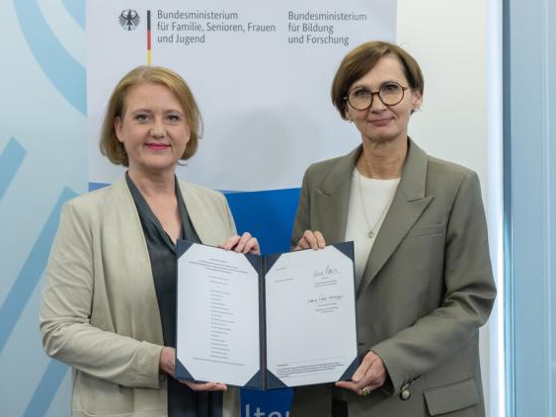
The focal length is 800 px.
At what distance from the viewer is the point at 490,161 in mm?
3634

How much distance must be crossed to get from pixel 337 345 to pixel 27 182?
64.1 inches

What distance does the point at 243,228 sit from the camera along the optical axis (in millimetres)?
3236

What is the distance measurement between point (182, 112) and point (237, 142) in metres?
0.66

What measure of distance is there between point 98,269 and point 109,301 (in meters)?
0.11

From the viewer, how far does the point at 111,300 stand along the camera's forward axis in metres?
2.44

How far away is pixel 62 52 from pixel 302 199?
1.28 m

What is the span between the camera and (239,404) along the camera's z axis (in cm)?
263

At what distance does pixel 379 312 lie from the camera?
98.2 inches

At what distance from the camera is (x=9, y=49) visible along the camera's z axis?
3269mm

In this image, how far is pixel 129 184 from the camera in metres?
2.58

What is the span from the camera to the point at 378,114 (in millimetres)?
2534

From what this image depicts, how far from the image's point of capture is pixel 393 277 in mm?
2473

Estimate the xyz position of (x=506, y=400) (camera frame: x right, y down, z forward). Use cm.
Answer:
(105, 89, 374)

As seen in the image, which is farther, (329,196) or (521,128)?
(521,128)

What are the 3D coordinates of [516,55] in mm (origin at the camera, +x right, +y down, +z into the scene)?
(1071, -687, 3647)

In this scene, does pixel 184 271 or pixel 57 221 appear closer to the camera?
pixel 184 271

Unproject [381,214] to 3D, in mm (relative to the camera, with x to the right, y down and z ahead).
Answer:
(331, 21, 2576)

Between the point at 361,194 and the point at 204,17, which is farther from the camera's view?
the point at 204,17

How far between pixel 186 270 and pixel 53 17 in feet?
5.07

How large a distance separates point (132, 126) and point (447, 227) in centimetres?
104
